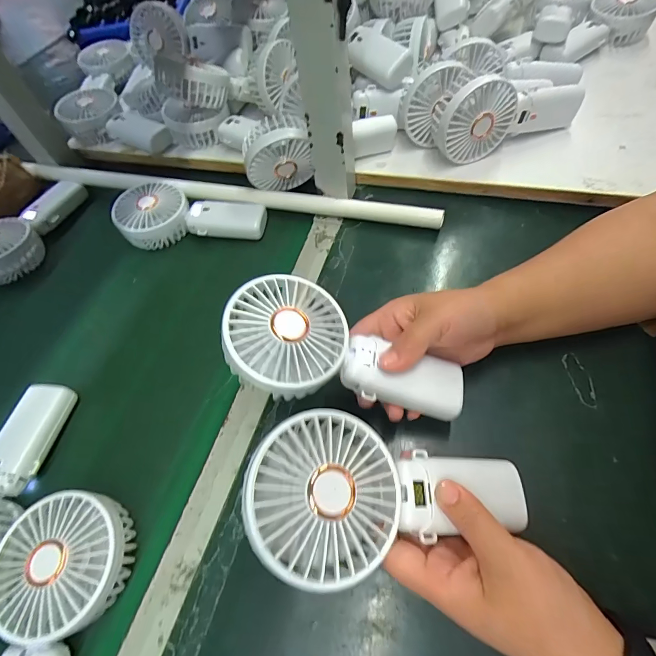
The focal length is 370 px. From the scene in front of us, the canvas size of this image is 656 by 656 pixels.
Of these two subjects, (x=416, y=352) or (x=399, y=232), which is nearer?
(x=416, y=352)

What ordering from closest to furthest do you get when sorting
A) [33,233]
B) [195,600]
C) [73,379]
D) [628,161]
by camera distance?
[195,600] < [73,379] < [628,161] < [33,233]

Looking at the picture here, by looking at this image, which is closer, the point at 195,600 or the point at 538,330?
the point at 195,600

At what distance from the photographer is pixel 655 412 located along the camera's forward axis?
0.30m

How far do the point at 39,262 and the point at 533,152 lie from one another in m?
0.62

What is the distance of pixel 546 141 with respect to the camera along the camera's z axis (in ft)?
1.49

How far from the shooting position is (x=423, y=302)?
0.28m

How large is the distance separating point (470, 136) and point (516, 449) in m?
0.34

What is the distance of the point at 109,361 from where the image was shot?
390 millimetres

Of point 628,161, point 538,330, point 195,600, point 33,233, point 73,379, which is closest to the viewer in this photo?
point 195,600

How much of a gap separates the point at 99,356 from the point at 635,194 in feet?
1.94

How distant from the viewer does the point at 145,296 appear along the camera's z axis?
43.6 cm

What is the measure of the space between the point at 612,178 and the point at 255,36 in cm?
51.3

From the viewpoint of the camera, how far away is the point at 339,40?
315 mm

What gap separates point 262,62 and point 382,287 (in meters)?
0.34

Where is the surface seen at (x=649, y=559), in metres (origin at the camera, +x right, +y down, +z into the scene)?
(0.220, 0.159, 0.256)

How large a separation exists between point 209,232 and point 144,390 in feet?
0.66

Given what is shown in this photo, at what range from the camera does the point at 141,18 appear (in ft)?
1.77

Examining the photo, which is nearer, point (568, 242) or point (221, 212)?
point (568, 242)

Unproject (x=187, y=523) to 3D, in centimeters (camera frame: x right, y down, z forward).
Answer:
(-11.1, 15.3, 29.4)

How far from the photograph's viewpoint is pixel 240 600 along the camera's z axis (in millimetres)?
260

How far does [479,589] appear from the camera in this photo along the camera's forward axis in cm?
19.8

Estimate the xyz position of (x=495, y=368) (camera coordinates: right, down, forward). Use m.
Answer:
(0.154, 0.037, 0.343)
